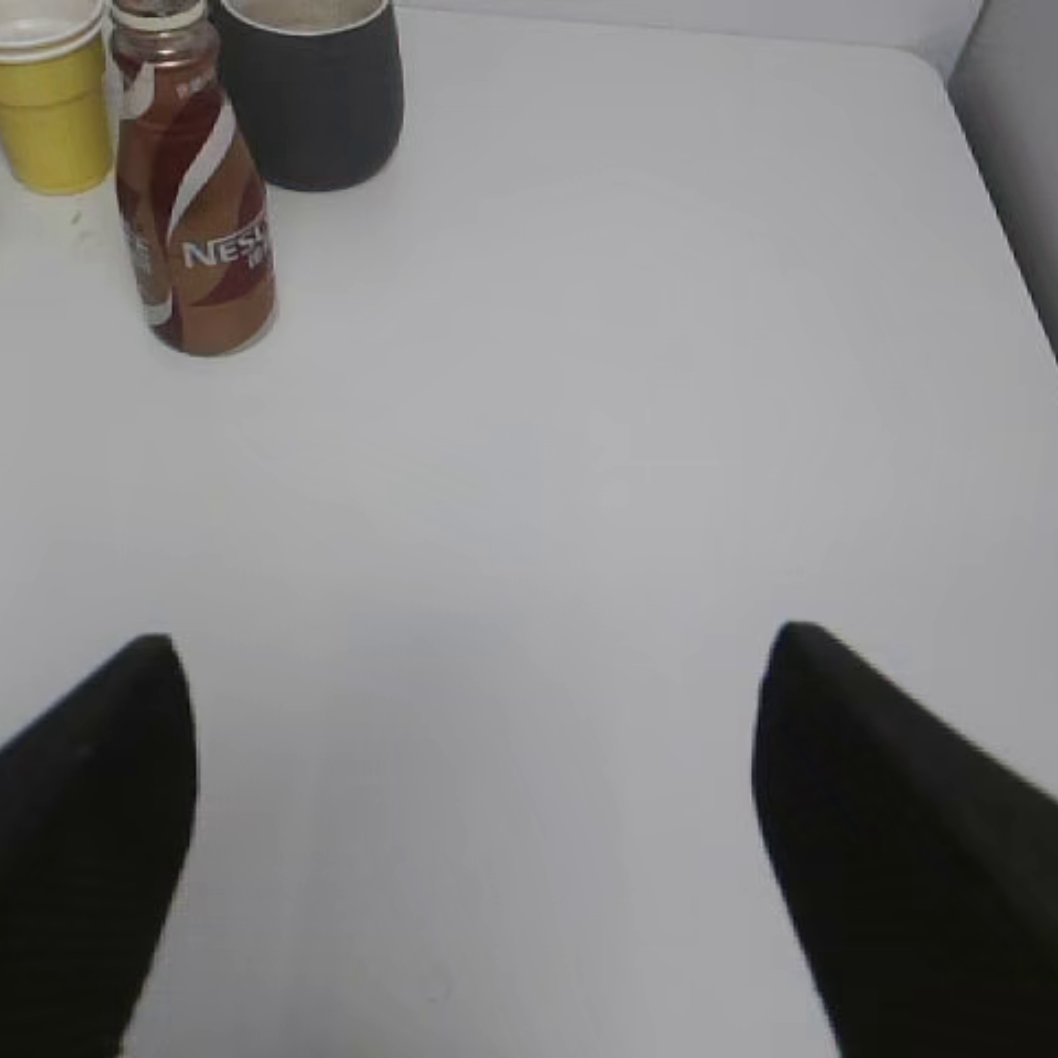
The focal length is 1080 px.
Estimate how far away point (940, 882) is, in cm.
8.1
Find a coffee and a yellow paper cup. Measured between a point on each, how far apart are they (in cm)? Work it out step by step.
Coffee: pixel (190, 212), depth ≈ 39.9 cm
Yellow paper cup: pixel (47, 100), depth ≈ 47.4 cm
Offset across the image ≈ 10.6 cm
Depth offset = 47.4 - 39.9 = 7.5 cm
Distance = √(offset across the image² + depth offset²) = √(10.6² + 7.5²) = 13.0 cm
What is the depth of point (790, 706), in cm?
11.0
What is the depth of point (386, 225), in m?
0.517
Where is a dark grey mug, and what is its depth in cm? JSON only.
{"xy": [307, 87], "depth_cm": 48.4}
